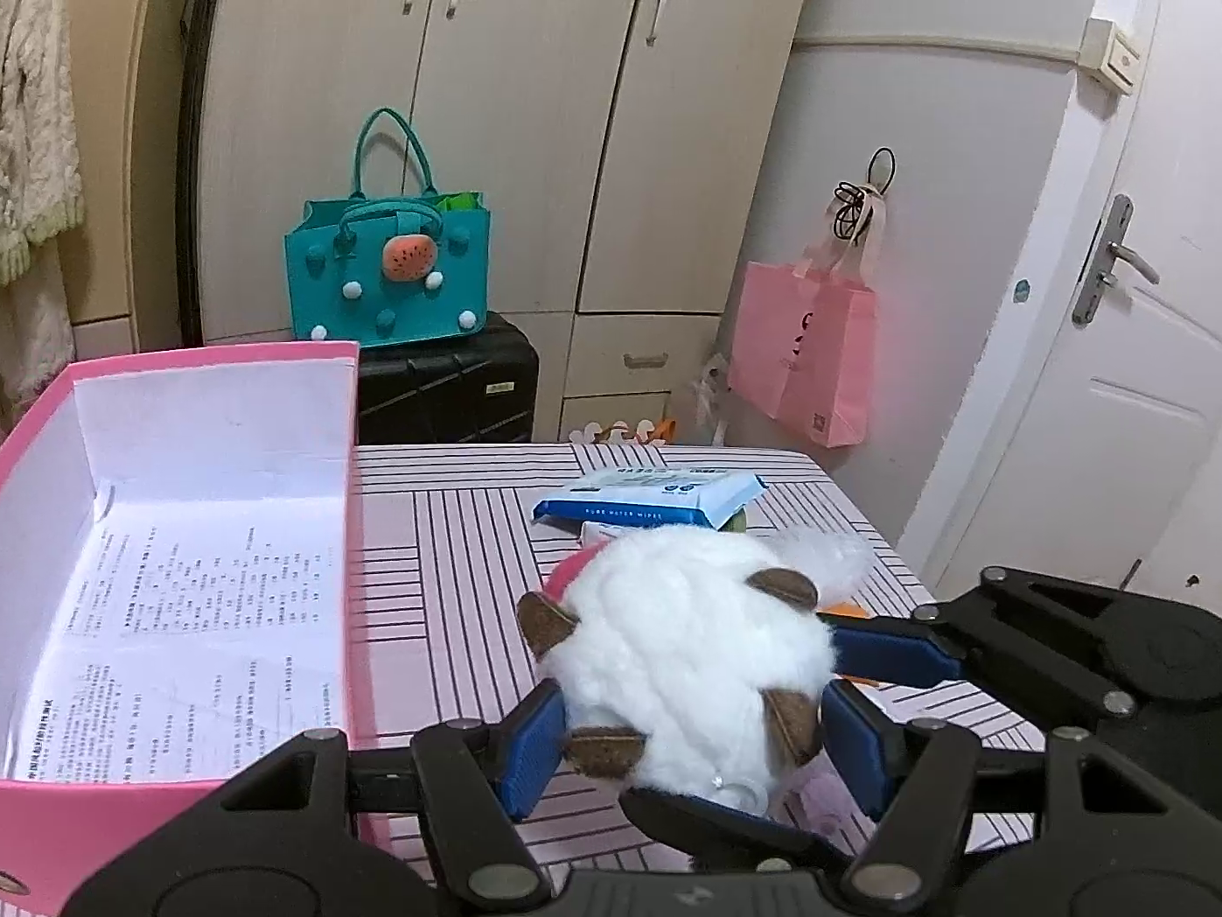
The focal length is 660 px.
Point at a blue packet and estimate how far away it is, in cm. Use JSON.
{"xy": [694, 495], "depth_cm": 37.6}
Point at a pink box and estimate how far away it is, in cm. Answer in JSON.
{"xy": [170, 535], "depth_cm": 31.3}
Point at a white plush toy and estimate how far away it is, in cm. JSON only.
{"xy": [685, 646], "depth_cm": 14.7}
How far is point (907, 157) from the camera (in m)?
0.887
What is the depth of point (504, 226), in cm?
102.4
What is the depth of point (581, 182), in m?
1.041
